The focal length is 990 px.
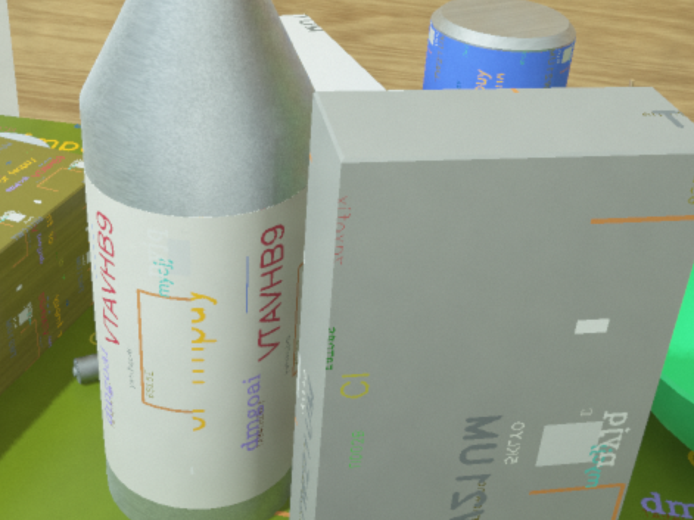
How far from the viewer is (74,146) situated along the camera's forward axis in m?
0.58

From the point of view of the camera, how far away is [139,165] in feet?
0.86

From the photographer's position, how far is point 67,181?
413mm

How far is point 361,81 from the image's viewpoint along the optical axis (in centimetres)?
46.0

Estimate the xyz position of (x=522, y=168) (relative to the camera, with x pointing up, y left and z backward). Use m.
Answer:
(0.021, -0.040, -0.224)

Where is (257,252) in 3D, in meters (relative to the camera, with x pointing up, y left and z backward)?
(0.002, 0.026, -0.281)

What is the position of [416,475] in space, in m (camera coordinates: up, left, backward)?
(-0.058, -0.019, -0.271)

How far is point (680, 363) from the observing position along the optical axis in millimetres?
426

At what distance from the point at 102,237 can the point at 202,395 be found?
5.7 cm

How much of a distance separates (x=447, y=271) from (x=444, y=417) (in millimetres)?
46

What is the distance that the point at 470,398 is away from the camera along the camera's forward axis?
10.20 inches

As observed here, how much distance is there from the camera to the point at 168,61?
0.26 metres

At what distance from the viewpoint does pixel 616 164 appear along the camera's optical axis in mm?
228

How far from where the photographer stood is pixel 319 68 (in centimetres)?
47.1

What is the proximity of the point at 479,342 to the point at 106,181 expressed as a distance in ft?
0.36

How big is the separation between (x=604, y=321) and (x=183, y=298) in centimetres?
11.6
